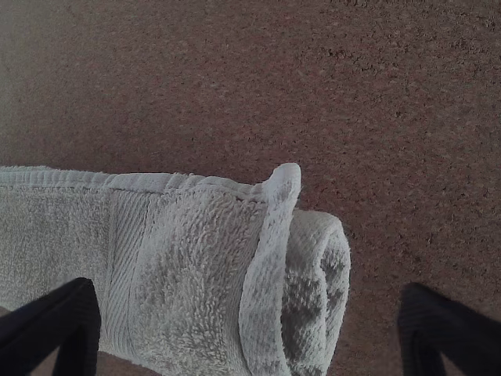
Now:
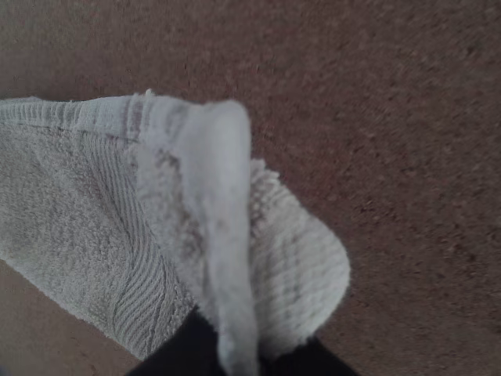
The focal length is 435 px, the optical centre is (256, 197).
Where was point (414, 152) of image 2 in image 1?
[363, 188]
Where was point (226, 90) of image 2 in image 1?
[224, 155]
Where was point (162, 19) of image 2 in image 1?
[174, 102]
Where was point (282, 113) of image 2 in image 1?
[267, 170]
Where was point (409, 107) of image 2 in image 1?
[358, 157]
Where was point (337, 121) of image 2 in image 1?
[307, 172]
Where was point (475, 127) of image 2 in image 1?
[406, 164]
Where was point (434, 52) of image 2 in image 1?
[375, 115]
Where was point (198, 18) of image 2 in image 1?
[203, 101]
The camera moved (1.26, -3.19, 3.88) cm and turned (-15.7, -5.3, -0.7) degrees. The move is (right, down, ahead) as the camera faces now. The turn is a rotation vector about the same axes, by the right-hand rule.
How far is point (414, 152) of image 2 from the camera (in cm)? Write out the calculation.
Same point in image 1: (363, 188)
Lens distortion: too large to triangulate
Depth by eye ~ 10.3 cm
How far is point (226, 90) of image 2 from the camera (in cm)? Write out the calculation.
Same point in image 1: (224, 155)
Lens distortion: small
With the camera's turn undone = (224, 155) rotated by (15.7, 5.3, 0.7) degrees = (265, 28)
Shift in y = 28 - 90 = -62 px
Pixels from centre = 28 - 197 = -169 px
Depth = (focal length * move down - pixels from centre * move ahead) / shift = (435 * (-3.19) - (-169) * 3.88) / (-62) = (-1387.65 - (-655.72)) / (-62) = -731.93 / (-62) = 11.8 cm
